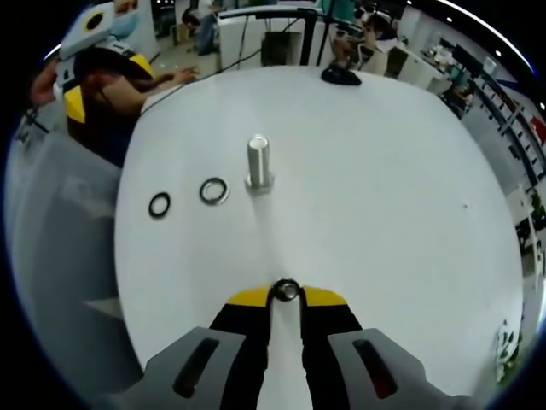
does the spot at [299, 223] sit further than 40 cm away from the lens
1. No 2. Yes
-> 1
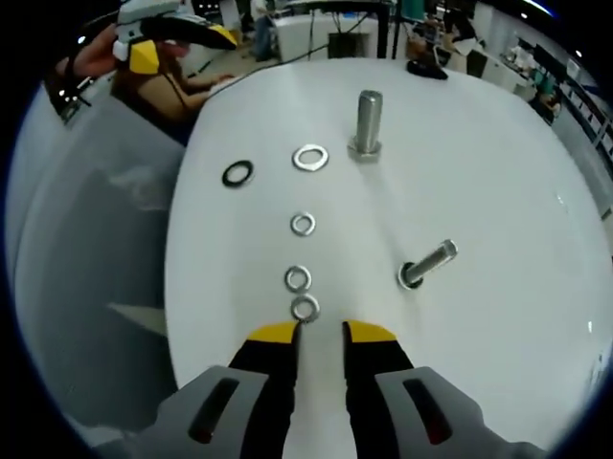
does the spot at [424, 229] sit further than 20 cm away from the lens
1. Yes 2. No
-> 2
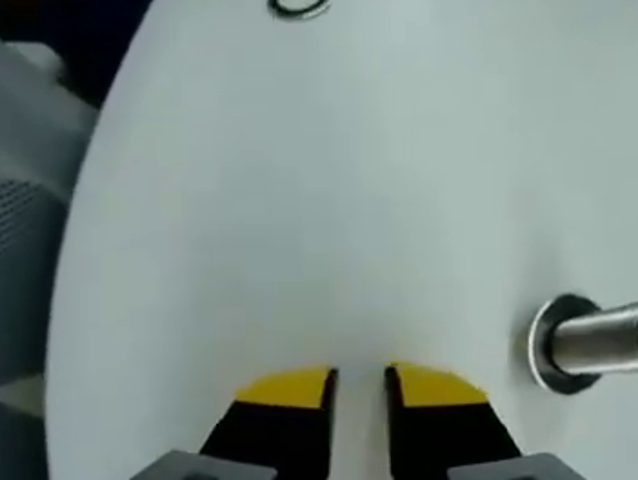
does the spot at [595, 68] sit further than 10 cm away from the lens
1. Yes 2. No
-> 1
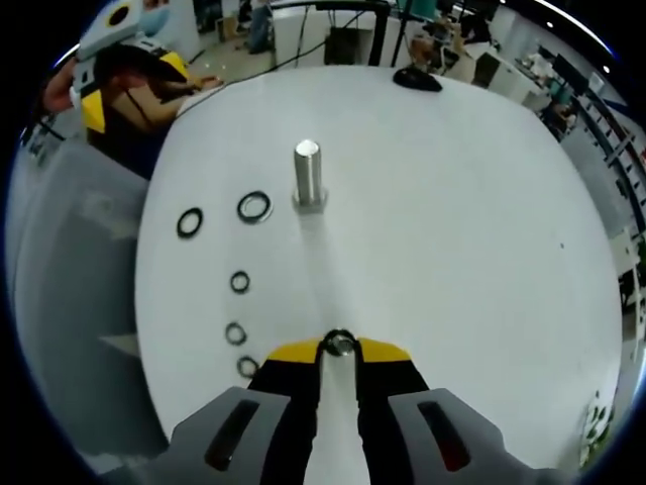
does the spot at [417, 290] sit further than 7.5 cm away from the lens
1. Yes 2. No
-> 1
